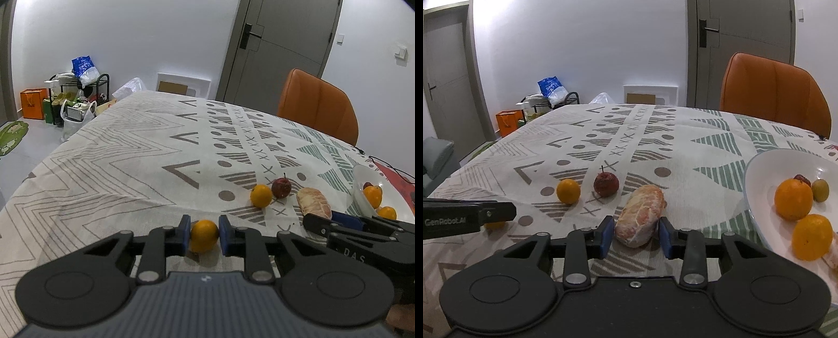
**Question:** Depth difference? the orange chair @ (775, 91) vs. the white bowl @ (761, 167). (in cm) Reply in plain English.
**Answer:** The distance from the camera to the orange chair @ (775, 91) minus the distance to the white bowl @ (761, 167) comes out to 36.8 centimetres.

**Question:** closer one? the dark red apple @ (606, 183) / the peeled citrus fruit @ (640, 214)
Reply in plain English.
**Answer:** Between the dark red apple @ (606, 183) and the peeled citrus fruit @ (640, 214), the lens is nearest to the peeled citrus fruit.

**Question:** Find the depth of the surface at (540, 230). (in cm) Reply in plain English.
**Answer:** From the look of it, the surface at (540, 230) is 17.4 centimetres from the camera.

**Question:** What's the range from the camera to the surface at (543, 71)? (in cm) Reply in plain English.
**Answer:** In camera coordinates, the surface at (543, 71) has a depth of 178.5 centimetres.

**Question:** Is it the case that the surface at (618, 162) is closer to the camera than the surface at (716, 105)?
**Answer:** Yes.

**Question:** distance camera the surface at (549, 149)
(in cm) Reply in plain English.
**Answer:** The camera is separated from the surface at (549, 149) by 30.2 centimetres.

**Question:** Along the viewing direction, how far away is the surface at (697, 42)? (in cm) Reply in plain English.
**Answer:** The depth of the surface at (697, 42) is 127.5 centimetres.

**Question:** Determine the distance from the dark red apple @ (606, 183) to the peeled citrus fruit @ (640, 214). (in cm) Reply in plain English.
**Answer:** Taking depth into account, the dark red apple @ (606, 183) and the peeled citrus fruit @ (640, 214) are 7.3 centimetres apart.

